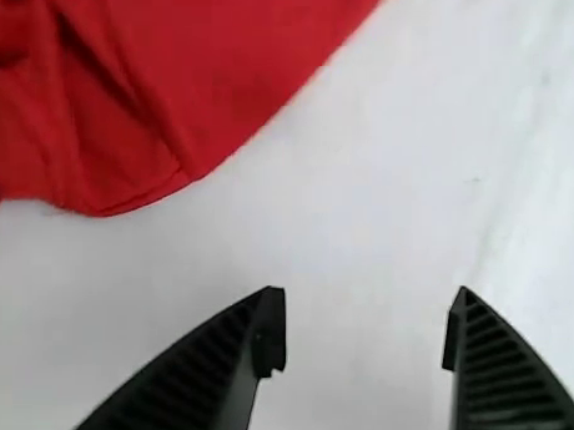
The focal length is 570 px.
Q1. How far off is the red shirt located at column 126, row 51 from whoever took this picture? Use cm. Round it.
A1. Roughly 18 cm.

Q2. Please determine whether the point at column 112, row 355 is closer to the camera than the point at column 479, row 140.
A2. No.

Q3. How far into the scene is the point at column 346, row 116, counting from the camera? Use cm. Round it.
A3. Roughly 18 cm.

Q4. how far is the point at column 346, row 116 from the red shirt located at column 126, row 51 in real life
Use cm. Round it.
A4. Roughly 7 cm.

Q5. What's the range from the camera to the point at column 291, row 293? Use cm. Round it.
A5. Roughly 20 cm.

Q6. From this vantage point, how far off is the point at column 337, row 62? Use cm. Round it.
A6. Roughly 18 cm.

